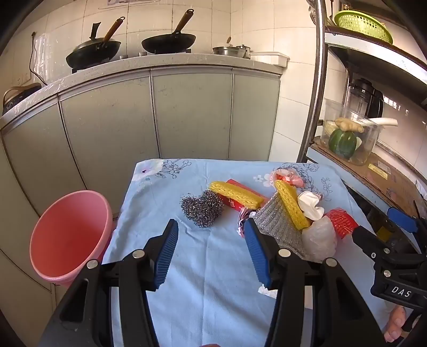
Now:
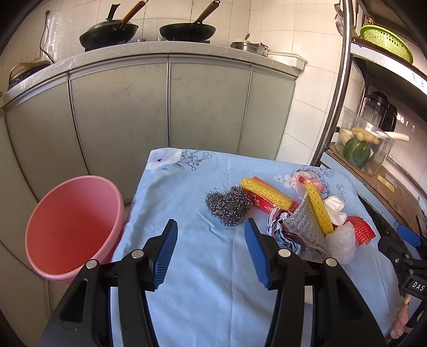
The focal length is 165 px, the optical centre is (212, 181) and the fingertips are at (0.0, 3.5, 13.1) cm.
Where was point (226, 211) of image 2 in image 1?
[196, 214]
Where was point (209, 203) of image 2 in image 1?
[184, 208]
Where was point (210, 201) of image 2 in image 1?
[184, 206]
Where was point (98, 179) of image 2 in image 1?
[90, 193]
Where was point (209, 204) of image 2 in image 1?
[184, 209]
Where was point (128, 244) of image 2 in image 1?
[114, 248]
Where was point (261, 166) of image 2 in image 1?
[239, 168]
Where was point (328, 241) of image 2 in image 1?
[303, 237]
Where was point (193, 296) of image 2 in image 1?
[168, 292]
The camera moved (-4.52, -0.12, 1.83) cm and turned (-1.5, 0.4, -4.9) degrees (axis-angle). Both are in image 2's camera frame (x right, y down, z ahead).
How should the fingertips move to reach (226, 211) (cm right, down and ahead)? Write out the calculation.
Same point in image 1: (196, 214)
Lens distortion: small
Corrected for the turn = (196, 214) rotated by (1.5, -0.4, 4.9) degrees = (192, 208)
Parallax in x = 192 - 226 = -34 px
Pixels from centre = 192 - 212 = -20 px
Depth = (focal length * move right - pixels from centre * move ahead) / parallax = (165 * (-4.52) - (-20) * 1.83) / (-34) = (-745.8 - (-36.6)) / (-34) = -709.2 / (-34) = 20.9 cm
Right of the camera = (x - centre x) * depth / focal length = (226 - 212) * 20.9 / 165 = 1.8 cm
Down from the camera = (y - centre y) * depth / focal length = (211 - 181) * 20.9 / 165 = 3.8 cm
Offset = (right, down, depth) - fingertips = (1.8, 3.8, 20.9) - (0.0, 3.5, 13.1) = (1.8, 0.3, 7.8) cm
If I closed now, would that point be between the fingertips? no
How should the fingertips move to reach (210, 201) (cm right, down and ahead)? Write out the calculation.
Same point in image 1: (184, 206)
Lens distortion: small
Corrected for the turn = (184, 206) rotated by (1.5, -0.4, 4.9) degrees = (181, 199)
Parallax in x = 181 - 210 = -29 px
Pixels from centre = 181 - 212 = -31 px
Depth = (focal length * move right - pixels from centre * move ahead) / parallax = (165 * (-4.52) - (-31) * 1.83) / (-29) = (-745.8 - (-56.73)) / (-29) = -689.07 / (-29) = 23.8 cm
Right of the camera = (x - centre x) * depth / focal length = (210 - 212) * 23.8 / 165 = -0.3 cm
Down from the camera = (y - centre y) * depth / focal length = (201 - 181) * 23.8 / 165 = 2.9 cm
Offset = (right, down, depth) - fingertips = (-0.3, 2.9, 23.8) - (0.0, 3.5, 13.1) = (-0.3, -0.6, 10.7) cm
If I closed now, would that point be between the fingertips? no
